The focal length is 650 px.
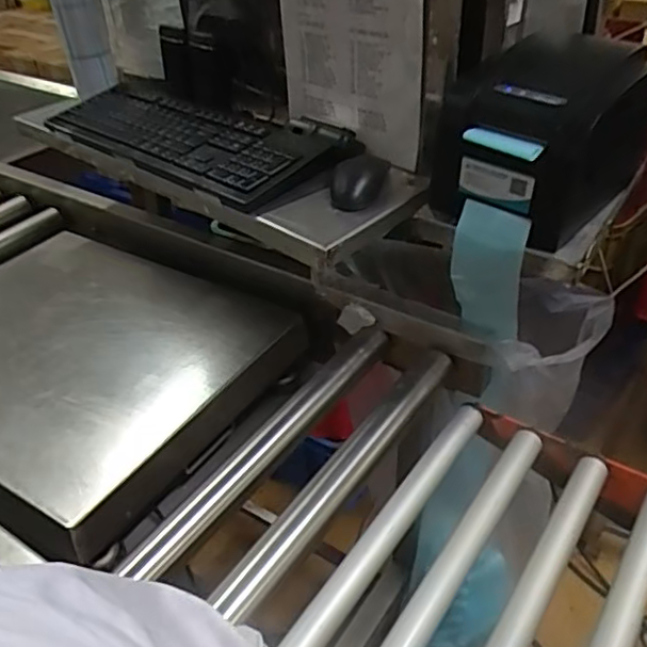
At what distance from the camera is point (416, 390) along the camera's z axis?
0.799m

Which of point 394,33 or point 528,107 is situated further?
point 394,33

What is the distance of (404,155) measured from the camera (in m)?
0.795

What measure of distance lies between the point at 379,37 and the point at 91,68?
1.712 ft

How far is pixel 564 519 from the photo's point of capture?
0.636m

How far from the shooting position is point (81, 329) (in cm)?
89.7

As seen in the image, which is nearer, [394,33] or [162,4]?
[394,33]

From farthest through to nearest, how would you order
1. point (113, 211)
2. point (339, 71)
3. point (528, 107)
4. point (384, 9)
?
1. point (113, 211)
2. point (339, 71)
3. point (384, 9)
4. point (528, 107)

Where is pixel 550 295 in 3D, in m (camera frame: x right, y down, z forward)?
(0.315, -0.038, 0.903)

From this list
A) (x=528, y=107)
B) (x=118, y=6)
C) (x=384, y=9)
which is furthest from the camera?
(x=118, y=6)

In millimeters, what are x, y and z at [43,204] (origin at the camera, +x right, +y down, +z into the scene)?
(-532, -226, 1230)

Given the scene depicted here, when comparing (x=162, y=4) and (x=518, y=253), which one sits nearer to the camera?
(x=518, y=253)

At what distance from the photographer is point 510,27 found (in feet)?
2.509

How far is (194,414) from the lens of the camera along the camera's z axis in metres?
0.765

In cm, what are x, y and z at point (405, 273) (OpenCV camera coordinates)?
(12.7, -7.7, 100.3)

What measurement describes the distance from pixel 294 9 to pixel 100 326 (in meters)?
0.487

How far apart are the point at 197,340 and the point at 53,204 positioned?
0.524 meters

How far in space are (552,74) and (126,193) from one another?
29.89 inches

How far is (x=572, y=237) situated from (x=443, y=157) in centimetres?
15.6

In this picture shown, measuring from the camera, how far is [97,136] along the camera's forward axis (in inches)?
35.39

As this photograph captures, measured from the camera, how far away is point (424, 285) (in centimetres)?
100.9

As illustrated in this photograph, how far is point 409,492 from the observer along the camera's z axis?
659 mm

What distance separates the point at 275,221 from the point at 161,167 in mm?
195
